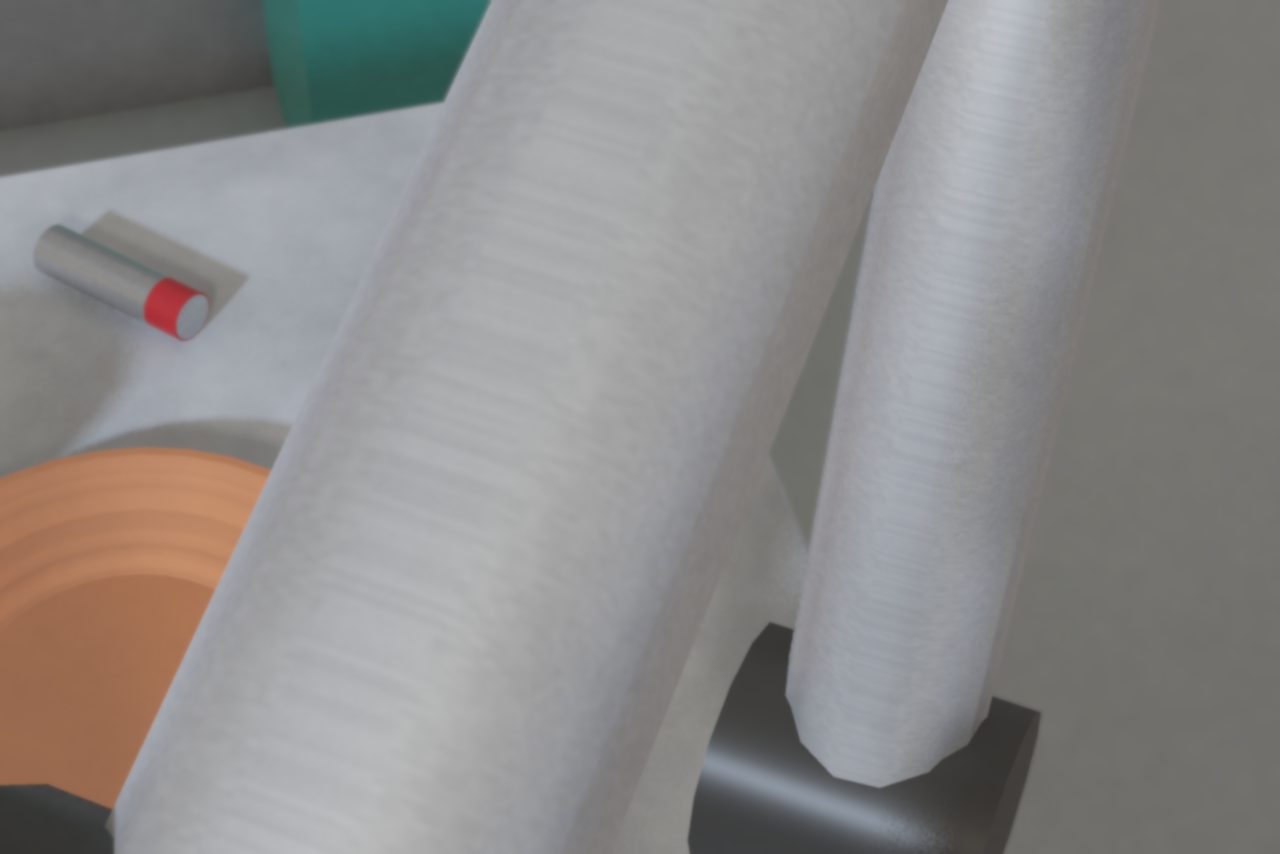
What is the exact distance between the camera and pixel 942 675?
515 mm

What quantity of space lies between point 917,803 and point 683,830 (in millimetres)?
157

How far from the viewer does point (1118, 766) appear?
1764 mm

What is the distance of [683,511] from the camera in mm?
231

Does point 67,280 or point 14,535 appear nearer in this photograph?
point 14,535

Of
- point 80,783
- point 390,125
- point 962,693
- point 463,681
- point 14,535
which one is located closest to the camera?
point 463,681

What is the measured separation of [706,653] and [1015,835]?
1.061 m

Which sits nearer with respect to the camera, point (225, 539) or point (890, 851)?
point (890, 851)

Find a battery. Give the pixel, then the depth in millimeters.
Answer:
(121, 282), 806 millimeters

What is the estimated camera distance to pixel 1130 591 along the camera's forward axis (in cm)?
188.1

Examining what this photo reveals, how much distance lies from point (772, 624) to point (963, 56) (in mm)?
172

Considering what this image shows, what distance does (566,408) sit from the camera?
0.225 metres

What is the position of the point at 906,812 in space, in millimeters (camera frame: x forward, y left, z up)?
(528, -60, -87)

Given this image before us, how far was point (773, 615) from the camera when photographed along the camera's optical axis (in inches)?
28.65

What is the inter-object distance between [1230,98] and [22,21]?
3.826 ft

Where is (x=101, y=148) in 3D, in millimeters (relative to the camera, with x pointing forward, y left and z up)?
(2255, 517, 268)

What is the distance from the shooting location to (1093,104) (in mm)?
445

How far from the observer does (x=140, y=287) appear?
80.4cm
